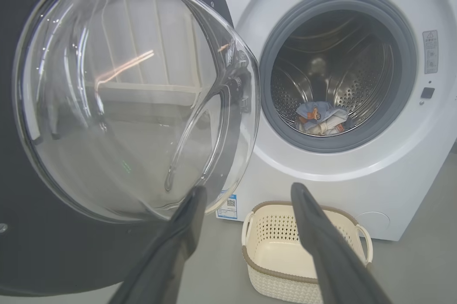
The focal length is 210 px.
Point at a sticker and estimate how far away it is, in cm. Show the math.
Pixel: (430, 35)
Endpoints: (429, 30), (432, 72)
Size in pixels = sqrt((432 - 429)^2 + (72 - 30)^2) = 42 px
Real size: about 7.8 cm
Distance from the camera = focal length * real size / size in pixels = 210 * 7.8 / 42 = 39.0 cm
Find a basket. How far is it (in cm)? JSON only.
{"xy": [282, 285], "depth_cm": 41.3}
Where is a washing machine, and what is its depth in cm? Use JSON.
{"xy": [395, 59], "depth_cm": 42.5}
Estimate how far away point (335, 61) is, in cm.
71.7
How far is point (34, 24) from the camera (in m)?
0.14
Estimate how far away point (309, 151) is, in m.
0.54
